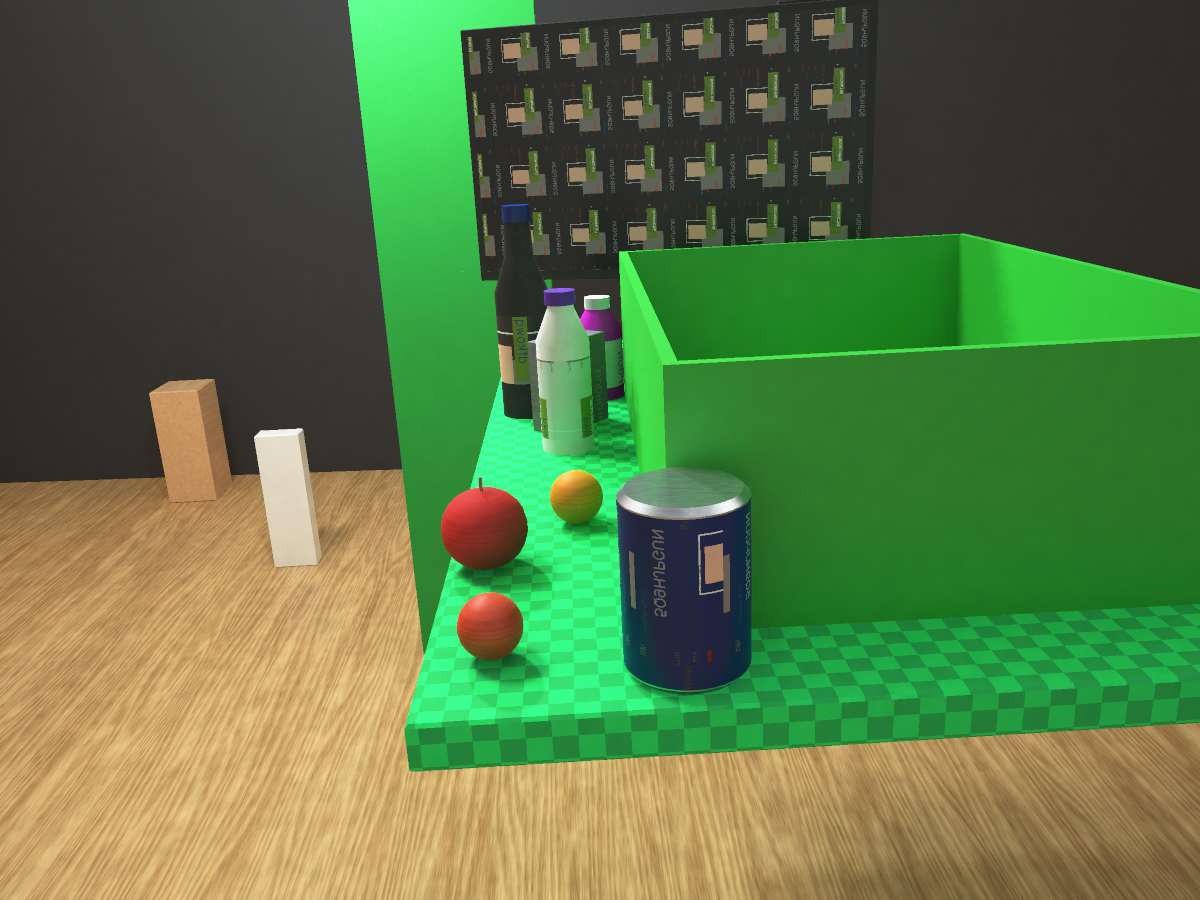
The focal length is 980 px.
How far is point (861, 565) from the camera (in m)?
0.599
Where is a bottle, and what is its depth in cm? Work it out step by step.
Position in the image: (518, 310)
Edges: (514, 418), (525, 204)
Apparent size = √((525 - 514)² + (418 - 204)²) = 214 px
Actual size ≈ 23.3 cm
Depth = focal length × actual size / apparent size = 980 × 23.3 / 214 = 106.7 cm
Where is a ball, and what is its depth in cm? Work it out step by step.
Position in the image: (576, 496)
Edges: (576, 470), (576, 523)
Apparent size = 523 - 470 = 53 px
Actual size ≈ 4.2 cm
Depth = focal length × actual size / apparent size = 980 × 4.2 / 53 = 77.7 cm
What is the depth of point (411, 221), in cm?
204.9
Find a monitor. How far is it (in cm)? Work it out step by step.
Position in the image: (673, 131)
Edges: (471, 159), (873, 127)
Apparent size = √((873 - 471)² + (159 - 127)²) = 403 px
Actual size ≈ 50.2 cm
Depth = focal length × actual size / apparent size = 980 × 50.2 / 403 = 122.1 cm
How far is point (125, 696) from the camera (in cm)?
223.8
